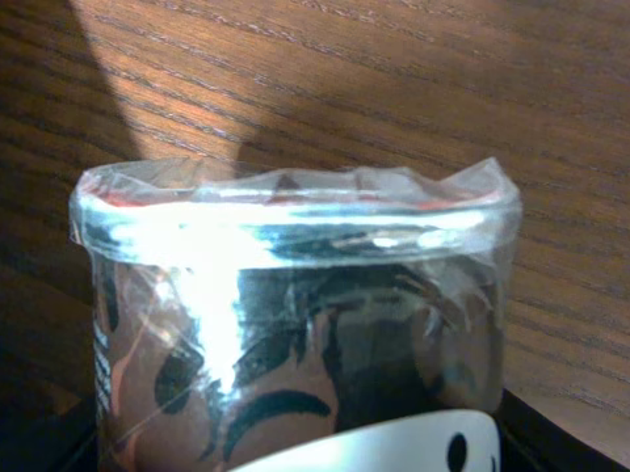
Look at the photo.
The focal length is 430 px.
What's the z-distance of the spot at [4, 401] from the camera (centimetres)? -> approximately 11.2 cm
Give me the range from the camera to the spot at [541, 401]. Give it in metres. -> approximately 0.111 m
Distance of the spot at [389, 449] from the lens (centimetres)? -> approximately 5.8 cm
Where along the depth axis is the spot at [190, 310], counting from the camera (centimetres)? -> approximately 6.1 cm
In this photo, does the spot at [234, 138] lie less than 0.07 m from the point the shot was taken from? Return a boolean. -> false
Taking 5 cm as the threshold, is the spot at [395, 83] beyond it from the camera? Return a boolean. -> true
